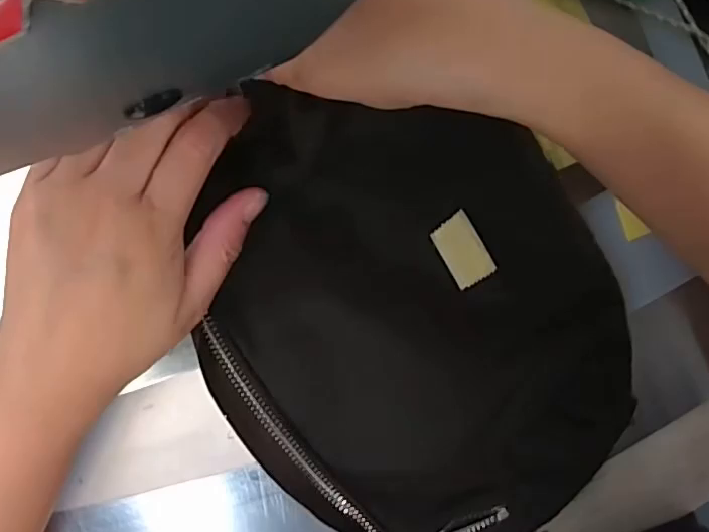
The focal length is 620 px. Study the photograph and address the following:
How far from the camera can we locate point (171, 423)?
0.272 meters

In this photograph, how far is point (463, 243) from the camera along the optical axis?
0.264m

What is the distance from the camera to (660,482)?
0.298 metres

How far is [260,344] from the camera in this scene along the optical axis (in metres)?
0.263

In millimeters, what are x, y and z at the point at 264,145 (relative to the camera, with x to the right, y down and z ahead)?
(-37, -51, 256)

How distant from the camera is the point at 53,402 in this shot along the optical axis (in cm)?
21.1

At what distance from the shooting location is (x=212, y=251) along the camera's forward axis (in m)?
0.234

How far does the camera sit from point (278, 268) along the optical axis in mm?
261

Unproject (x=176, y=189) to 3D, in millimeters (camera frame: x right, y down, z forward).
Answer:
(-63, -27, 215)

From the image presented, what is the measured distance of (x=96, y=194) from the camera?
20.6 centimetres

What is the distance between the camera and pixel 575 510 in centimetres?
29.7
